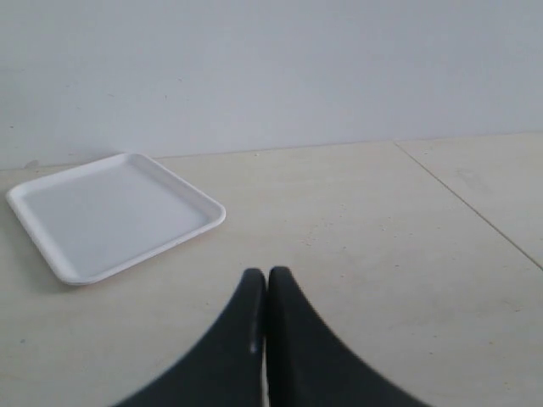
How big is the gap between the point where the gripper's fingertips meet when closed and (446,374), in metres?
0.28

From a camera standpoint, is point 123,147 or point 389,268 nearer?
point 389,268

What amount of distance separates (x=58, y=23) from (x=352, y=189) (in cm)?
45.1

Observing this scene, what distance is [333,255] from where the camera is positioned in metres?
0.46

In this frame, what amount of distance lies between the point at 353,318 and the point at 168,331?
16.4cm

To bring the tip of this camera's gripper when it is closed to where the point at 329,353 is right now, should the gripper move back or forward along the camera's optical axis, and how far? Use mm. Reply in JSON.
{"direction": "back", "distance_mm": 43}

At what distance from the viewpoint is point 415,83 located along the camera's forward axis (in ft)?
2.28

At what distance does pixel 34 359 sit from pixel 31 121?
392 mm

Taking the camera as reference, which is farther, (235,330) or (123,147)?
(123,147)

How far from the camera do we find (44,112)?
0.61 metres

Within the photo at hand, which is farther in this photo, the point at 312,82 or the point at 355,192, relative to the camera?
the point at 312,82

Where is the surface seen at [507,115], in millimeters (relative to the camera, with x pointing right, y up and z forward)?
(431, 127, 765)

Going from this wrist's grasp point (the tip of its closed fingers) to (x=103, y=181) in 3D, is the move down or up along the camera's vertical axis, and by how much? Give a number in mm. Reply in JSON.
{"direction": "up", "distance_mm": 37}

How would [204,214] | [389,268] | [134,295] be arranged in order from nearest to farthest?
[134,295], [389,268], [204,214]

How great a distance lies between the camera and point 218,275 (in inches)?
16.82

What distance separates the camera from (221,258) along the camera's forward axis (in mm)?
453

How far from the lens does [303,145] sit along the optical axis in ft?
2.35

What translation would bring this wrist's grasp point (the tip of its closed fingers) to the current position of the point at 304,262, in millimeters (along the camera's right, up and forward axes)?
(37, -50, 327)

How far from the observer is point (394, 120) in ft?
2.38

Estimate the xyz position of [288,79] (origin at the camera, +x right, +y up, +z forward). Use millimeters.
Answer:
(30, 165, 650)

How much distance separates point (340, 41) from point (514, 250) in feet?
1.22

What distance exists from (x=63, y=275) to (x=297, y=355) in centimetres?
40.5

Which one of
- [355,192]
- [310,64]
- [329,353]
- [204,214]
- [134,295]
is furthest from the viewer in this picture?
[310,64]

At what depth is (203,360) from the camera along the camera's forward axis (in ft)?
0.24

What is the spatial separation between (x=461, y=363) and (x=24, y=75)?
0.62 metres

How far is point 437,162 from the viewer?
0.67 meters

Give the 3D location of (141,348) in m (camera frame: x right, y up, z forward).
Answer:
(-0.107, -0.135, 0.349)
